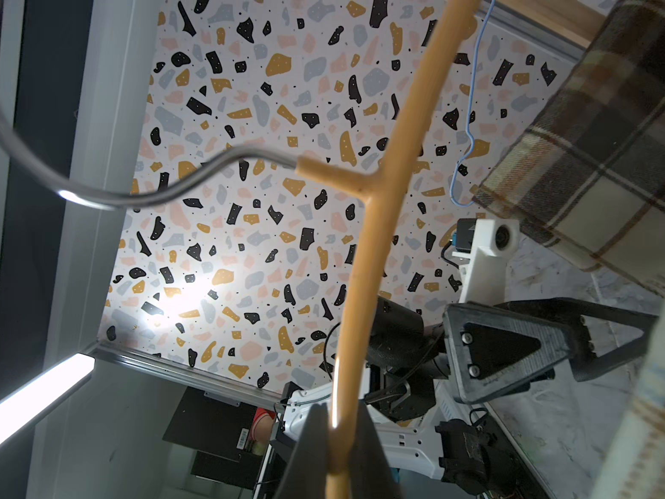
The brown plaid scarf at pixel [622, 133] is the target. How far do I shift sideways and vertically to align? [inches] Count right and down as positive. +12.1, -2.3
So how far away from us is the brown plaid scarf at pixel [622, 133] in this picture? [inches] 12.3
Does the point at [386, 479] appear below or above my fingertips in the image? below
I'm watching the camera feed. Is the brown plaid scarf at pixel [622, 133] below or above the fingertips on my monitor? above
